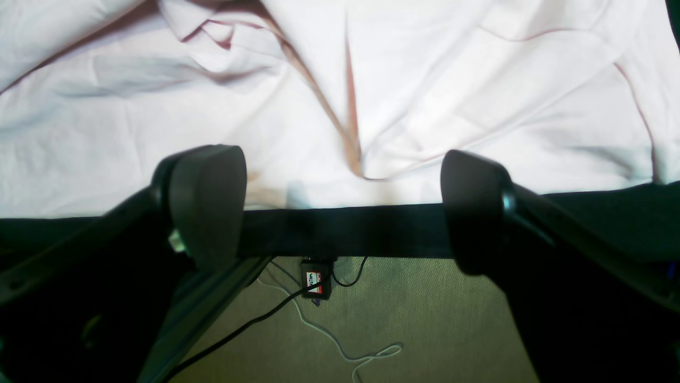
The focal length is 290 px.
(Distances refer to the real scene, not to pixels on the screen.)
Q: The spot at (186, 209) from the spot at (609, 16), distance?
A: 19 cm.
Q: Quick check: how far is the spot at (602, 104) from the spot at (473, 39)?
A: 8 cm.
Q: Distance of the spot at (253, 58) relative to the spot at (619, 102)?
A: 20 cm.
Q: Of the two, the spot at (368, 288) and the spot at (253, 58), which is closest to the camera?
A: The spot at (253, 58).
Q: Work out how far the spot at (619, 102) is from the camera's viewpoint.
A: 15 cm.
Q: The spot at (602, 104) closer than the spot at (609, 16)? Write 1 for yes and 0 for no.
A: 0
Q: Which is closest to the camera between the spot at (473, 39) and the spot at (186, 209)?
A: The spot at (186, 209).
